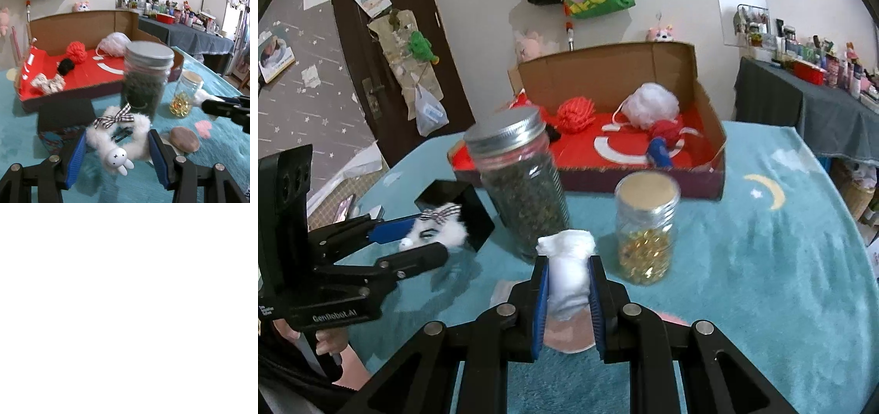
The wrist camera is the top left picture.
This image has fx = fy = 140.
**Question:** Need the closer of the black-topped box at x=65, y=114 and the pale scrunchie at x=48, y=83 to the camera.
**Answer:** The black-topped box

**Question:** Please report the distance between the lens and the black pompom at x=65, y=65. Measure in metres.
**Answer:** 0.302 m

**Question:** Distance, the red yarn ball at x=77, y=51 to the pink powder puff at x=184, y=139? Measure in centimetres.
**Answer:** 32.1 cm

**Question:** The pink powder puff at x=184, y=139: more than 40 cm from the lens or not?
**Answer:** No

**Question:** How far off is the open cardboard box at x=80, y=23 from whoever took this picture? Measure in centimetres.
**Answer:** 37.1 cm

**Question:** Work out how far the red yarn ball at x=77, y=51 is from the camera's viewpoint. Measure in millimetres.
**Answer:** 337 mm

